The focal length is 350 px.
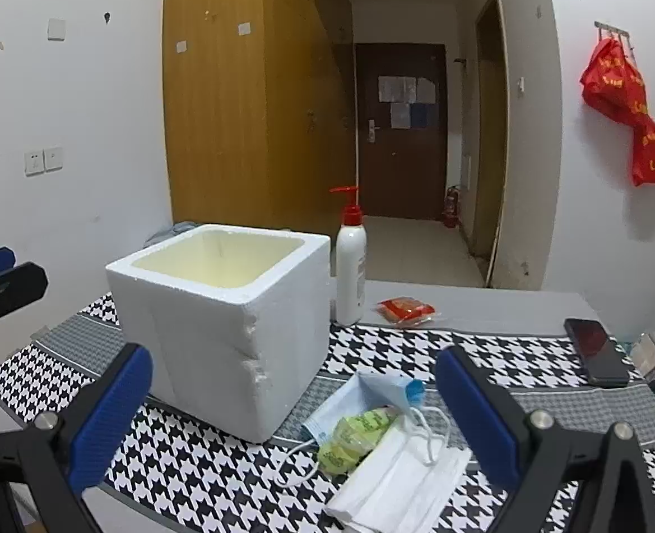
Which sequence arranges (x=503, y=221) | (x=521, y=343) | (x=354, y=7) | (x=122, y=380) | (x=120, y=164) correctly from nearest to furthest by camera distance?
(x=122, y=380), (x=521, y=343), (x=120, y=164), (x=503, y=221), (x=354, y=7)

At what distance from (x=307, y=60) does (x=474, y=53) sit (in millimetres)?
1622

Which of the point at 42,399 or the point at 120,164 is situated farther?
the point at 120,164

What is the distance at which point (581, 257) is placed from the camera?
118.3 centimetres

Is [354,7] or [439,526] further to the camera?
[354,7]

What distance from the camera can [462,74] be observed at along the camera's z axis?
307.9cm

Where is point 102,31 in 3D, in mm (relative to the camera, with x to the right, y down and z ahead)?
(-935, -1001, 970)

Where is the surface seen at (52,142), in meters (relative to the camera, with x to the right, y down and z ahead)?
(-1.003, -0.451, 0.903)

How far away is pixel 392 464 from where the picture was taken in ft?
0.828

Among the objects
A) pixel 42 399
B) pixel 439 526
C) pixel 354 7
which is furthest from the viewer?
pixel 354 7

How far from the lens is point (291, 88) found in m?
1.664

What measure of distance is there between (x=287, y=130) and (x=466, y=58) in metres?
2.351

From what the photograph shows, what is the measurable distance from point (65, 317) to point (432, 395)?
134.7 centimetres

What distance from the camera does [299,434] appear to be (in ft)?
1.032

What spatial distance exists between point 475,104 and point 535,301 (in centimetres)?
264.2

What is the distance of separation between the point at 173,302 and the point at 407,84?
386.2cm

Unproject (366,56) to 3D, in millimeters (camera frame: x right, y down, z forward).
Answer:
(491, -2343, 3350)

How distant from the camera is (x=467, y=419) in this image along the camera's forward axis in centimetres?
8.7

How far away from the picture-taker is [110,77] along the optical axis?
3.592 feet

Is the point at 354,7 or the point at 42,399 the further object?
the point at 354,7

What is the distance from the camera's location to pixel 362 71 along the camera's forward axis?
3428 mm

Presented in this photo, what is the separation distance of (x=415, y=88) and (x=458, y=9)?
1112mm

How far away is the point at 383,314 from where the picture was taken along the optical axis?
53.6 cm
